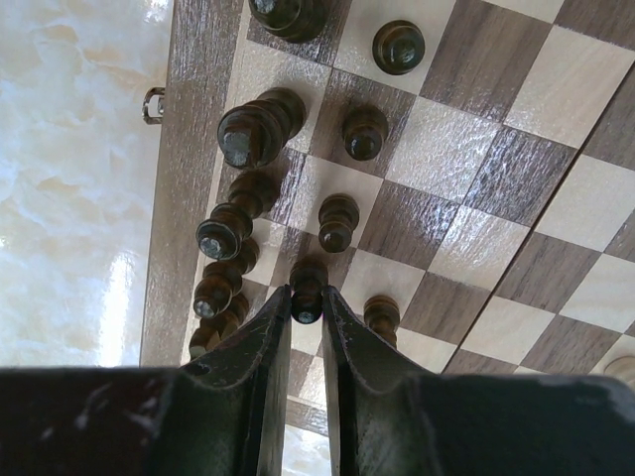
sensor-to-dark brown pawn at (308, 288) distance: 14.4 cm
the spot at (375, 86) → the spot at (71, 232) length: 17.0 cm
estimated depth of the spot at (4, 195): 19.5 cm
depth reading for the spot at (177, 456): 3.3 cm
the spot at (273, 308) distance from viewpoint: 11.6 cm
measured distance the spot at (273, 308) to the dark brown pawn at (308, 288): 3.1 cm
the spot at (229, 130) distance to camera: 8.8 cm
